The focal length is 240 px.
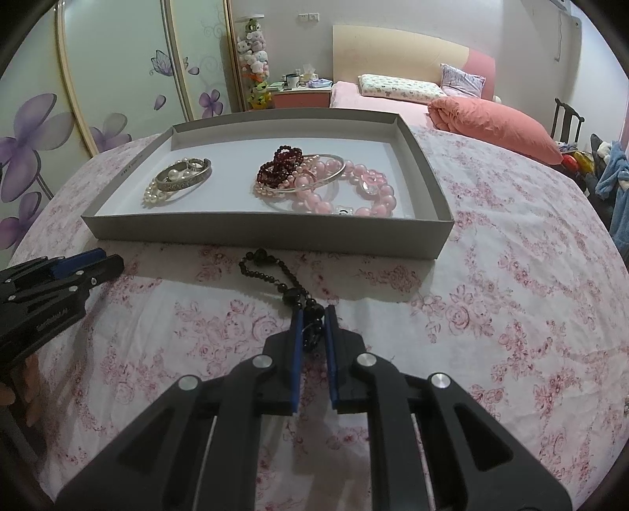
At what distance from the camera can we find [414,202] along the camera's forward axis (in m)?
0.18

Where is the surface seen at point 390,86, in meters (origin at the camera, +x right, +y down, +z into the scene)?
(0.532, -1.176, 1.309)

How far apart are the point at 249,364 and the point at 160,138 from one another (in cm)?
33.9

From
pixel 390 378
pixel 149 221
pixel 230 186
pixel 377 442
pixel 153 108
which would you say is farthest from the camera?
pixel 153 108

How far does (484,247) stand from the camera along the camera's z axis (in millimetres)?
155

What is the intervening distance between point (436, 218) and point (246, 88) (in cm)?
221.7

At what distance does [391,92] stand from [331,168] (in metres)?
1.61

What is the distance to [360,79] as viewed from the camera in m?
1.46

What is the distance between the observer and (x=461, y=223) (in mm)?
171

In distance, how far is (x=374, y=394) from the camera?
6.4 cm

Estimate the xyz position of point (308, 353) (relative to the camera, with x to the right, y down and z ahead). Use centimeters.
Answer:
(-0.2, 4.9, 11.6)

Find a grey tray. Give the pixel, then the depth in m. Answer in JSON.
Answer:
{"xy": [260, 239], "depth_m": 0.152}

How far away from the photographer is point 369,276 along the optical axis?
145mm

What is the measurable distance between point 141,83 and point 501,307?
5.010 feet

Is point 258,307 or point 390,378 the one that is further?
point 258,307

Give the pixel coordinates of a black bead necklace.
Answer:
(271, 275)

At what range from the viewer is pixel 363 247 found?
14.6cm

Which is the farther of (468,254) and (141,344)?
(468,254)

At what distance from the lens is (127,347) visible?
0.12 m
